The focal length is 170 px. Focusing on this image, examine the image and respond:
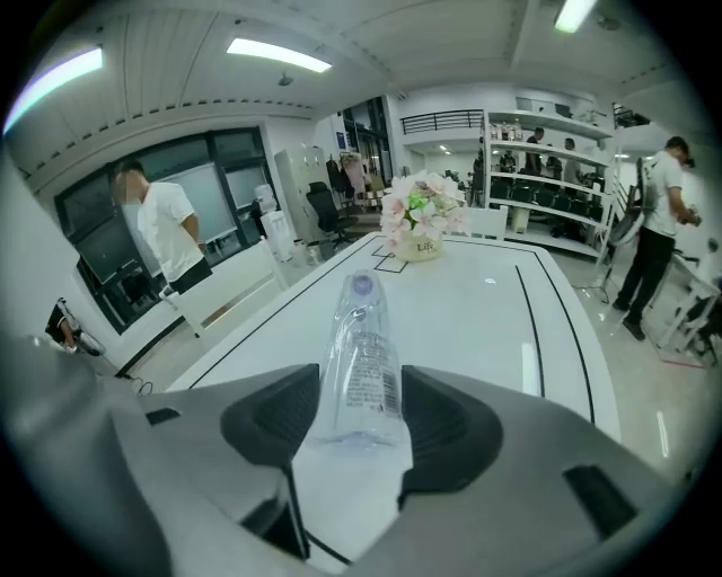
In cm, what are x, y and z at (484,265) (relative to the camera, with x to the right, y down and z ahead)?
(27.7, -4.6, 33.9)

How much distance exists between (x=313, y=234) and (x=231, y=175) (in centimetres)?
184.9

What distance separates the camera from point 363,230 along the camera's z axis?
10.653 ft

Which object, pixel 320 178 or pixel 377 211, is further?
pixel 377 211

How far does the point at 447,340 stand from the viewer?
0.21 metres

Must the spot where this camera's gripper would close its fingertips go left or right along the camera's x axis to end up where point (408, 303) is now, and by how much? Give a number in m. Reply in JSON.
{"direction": "right", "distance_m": 0.085}

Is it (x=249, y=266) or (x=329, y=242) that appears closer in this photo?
(x=249, y=266)

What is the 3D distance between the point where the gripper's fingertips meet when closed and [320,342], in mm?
158

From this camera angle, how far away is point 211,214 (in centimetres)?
208.8

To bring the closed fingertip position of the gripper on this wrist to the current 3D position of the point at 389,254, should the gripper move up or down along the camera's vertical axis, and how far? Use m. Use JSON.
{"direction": "up", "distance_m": 0.140}

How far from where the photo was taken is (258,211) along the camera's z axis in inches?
109.09

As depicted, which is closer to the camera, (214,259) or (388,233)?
(388,233)

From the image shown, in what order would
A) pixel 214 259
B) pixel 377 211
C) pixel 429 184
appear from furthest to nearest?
pixel 377 211 > pixel 214 259 > pixel 429 184

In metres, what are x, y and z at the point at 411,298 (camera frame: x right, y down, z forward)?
(0.085, 0.023, 0.297)

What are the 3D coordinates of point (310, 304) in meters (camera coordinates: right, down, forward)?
(-0.106, 0.039, 0.330)

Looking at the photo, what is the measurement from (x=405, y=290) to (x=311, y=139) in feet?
14.17

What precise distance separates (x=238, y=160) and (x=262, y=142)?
60.5 cm

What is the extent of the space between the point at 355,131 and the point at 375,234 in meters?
5.63

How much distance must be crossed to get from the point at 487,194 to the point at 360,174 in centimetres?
318.4

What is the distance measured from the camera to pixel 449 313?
0.810 ft

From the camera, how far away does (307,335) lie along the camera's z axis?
0.865 feet

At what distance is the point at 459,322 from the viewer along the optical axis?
229 millimetres

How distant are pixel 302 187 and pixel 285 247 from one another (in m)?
1.11

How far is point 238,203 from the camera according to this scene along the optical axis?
2408 millimetres

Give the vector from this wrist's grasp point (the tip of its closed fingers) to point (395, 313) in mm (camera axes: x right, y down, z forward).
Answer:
(59, -6, 167)

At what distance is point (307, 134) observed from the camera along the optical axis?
281.9 cm

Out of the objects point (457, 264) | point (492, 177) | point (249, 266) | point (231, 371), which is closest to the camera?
point (231, 371)
